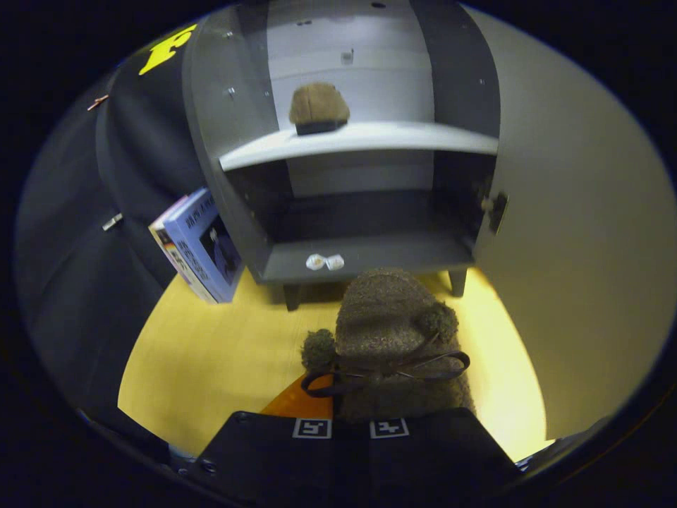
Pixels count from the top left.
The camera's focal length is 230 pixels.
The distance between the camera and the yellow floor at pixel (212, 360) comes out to 345 mm.
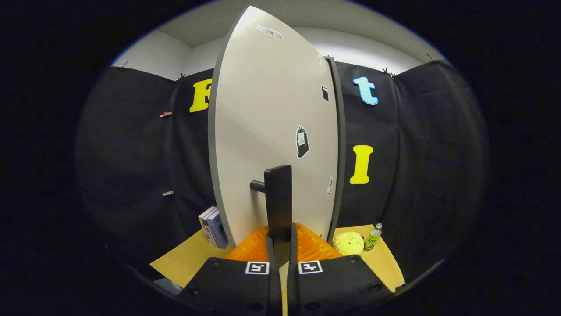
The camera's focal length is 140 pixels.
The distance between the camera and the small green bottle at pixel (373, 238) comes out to 444 mm.
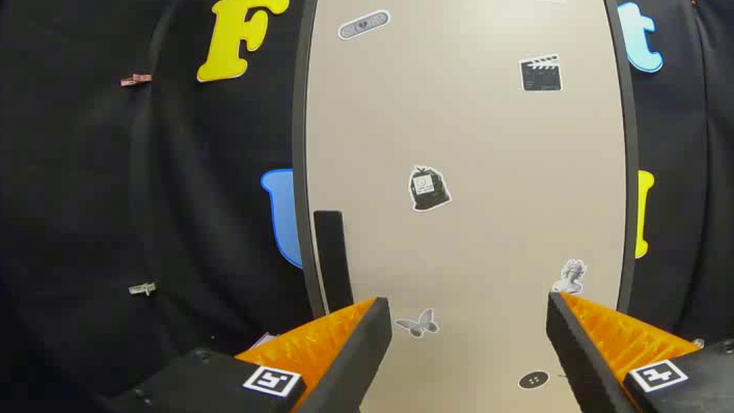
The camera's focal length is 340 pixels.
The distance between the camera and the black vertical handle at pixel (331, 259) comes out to 393 mm.
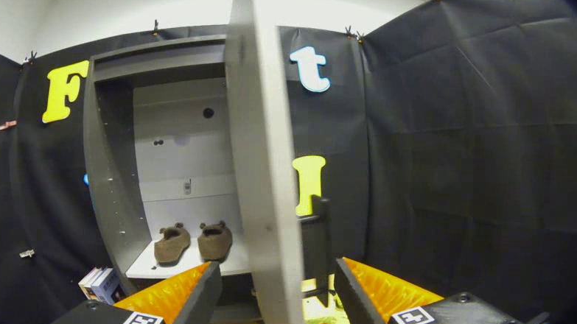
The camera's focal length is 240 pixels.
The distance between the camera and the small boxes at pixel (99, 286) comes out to 459 mm.
